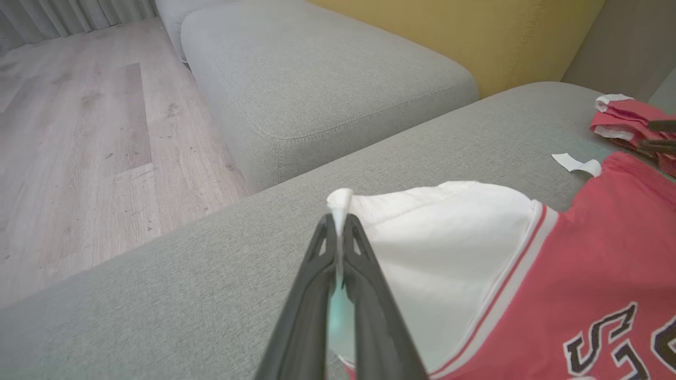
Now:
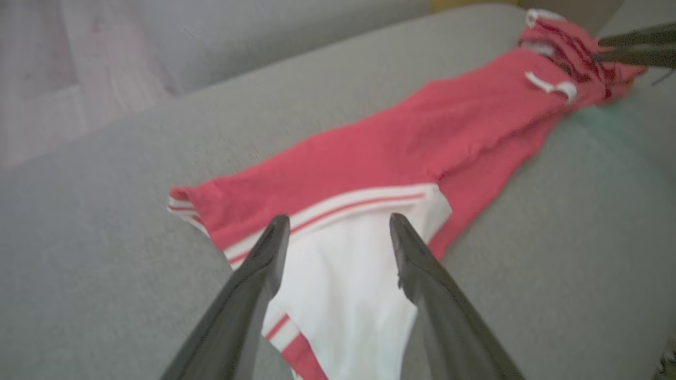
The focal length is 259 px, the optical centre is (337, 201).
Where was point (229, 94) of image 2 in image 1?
[305, 198]
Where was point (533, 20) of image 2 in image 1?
[604, 106]
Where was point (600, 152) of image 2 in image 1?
out of view
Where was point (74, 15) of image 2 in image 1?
[153, 103]
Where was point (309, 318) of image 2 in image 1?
out of view
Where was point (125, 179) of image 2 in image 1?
[210, 296]
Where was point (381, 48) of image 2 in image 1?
[446, 141]
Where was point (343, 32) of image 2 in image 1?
[398, 119]
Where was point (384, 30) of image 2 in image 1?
[443, 121]
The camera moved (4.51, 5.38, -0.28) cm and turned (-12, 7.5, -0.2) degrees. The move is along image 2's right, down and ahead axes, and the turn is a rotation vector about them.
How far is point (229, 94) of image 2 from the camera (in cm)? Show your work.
In image 1: (305, 198)
Lens distortion: small
With the camera's turn undone = (305, 198) rotated by (12, -7.5, 0.2) degrees = (269, 142)
Shift in y = 142 − 94 = 48 px
Pixels from centre = 142 − 201 = -59 px
Depth = (focal length × move down − pixels from centre × move ahead) ÷ shift = (259 × 5.38 − (-59) × (-0.28)) ÷ 48 = (1393.42 − 16.52) ÷ 48 = 1376.9 ÷ 48 = 28.7 cm
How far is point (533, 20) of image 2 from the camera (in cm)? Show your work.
In image 1: (604, 106)
Lens distortion: too large to triangulate
Estimated depth ≈ 34.1 cm
